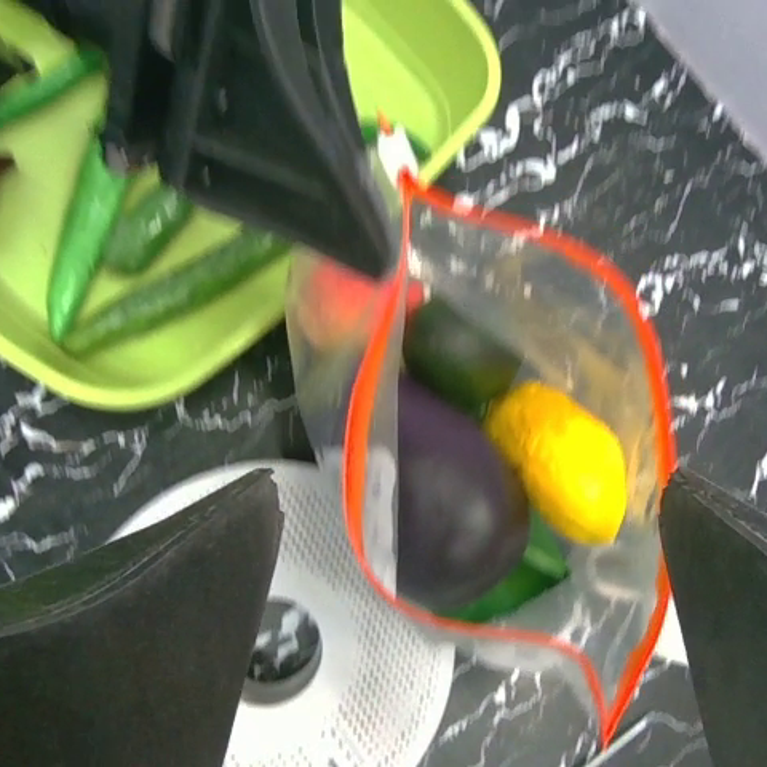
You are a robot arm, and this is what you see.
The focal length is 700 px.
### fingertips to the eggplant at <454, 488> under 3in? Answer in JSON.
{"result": false}

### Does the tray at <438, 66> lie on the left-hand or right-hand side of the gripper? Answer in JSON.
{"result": "left"}

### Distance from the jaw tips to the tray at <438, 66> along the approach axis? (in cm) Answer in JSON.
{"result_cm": 41.9}

